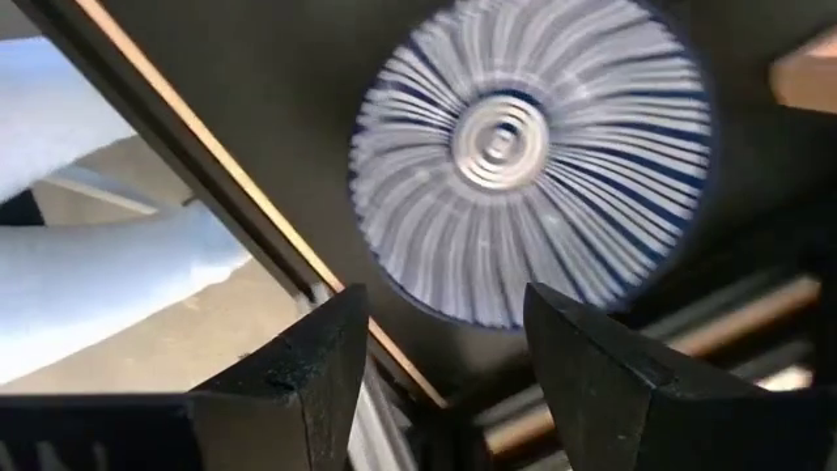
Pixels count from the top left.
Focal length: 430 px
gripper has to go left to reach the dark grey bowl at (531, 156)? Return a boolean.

false

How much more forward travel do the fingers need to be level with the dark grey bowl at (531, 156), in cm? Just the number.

8.6

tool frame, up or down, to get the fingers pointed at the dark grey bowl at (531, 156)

up

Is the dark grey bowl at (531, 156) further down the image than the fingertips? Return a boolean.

false

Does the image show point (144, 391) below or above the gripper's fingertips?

below

